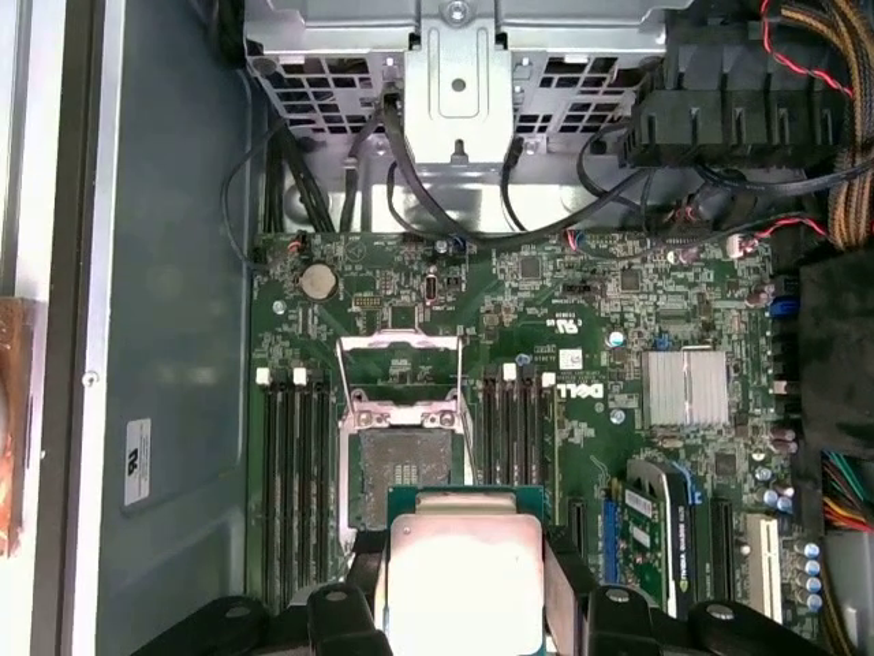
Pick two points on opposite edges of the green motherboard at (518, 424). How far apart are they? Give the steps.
Real span ~ 29.7 cm
Edge pixels: (250, 409), (768, 438)
Span in the image = sqrt((768 - 250)**2 + (438 - 409)**2) = 519 px
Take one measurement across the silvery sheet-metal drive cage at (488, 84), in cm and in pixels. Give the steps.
Real span ~ 19.0 cm
Edge pixels: (261, 84), (638, 84)
Span in the image = 638 - 261 = 377 px
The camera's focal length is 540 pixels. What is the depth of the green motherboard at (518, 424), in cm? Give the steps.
Distance = focal length * real span / span in the image = 540 * 29.7 / 519 = 30.9 cm
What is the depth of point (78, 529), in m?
0.160
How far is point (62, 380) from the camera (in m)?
0.162
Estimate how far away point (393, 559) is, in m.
0.141
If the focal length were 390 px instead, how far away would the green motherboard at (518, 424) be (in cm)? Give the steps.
Distance = focal length * real span / span in the image = 390 * 29.7 / 519 = 22.3 cm
